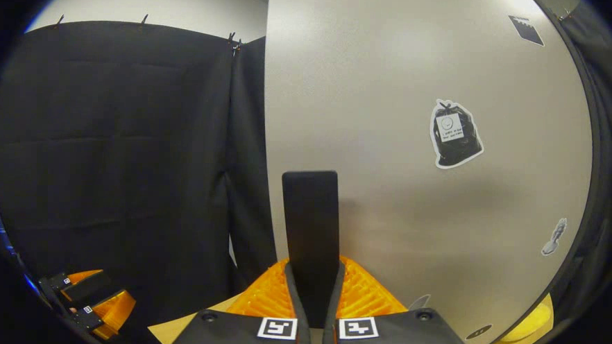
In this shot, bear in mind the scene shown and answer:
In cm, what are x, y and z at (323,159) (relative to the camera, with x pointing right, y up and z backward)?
(1.4, 1.2, -18.8)

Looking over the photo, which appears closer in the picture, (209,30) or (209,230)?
(209,230)

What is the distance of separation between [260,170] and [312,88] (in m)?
0.773

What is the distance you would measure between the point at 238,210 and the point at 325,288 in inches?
36.96

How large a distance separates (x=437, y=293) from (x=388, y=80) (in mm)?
230

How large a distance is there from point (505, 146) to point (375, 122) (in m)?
0.121

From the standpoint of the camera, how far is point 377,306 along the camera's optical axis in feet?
0.281

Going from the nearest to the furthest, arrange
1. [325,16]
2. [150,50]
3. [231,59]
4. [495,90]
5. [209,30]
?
[495,90] → [325,16] → [150,50] → [231,59] → [209,30]

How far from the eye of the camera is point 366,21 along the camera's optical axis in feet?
0.524

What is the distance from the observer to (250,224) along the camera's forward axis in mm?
1000

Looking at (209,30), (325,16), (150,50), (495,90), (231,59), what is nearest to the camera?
(495,90)

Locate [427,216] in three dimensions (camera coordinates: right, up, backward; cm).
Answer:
(9.9, -4.3, -16.1)

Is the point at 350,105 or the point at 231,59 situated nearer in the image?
the point at 350,105

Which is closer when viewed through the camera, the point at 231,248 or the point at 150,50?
the point at 150,50

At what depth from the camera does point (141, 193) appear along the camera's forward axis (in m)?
0.760

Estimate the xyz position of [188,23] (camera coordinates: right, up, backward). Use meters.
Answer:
(-0.980, 1.341, -1.209)

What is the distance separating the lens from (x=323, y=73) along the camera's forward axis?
18.6 centimetres

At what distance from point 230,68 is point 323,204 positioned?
109.4 cm

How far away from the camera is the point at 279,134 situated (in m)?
0.201

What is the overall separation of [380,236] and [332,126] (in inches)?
4.60

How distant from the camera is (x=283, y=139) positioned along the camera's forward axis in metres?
0.200

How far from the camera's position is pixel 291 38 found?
0.192 metres

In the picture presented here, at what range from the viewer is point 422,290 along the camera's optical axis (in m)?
0.161
